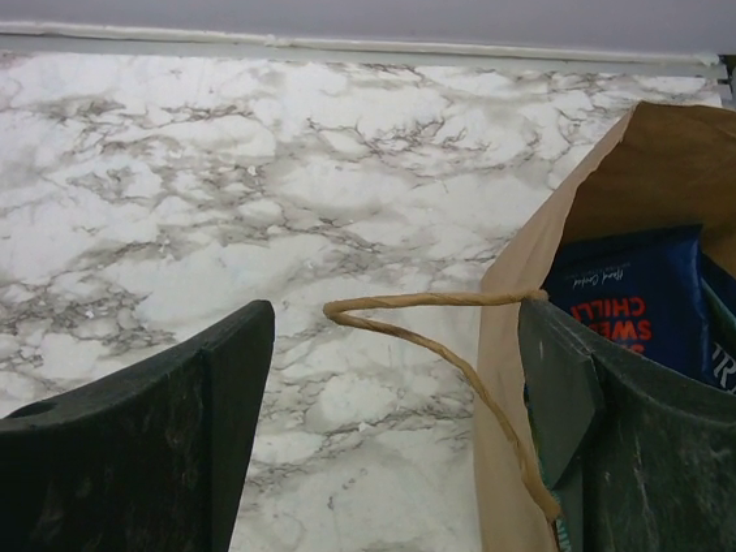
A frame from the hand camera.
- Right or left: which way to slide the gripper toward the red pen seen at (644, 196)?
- not in the image
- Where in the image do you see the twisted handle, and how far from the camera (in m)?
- (437, 339), 0.473 meters
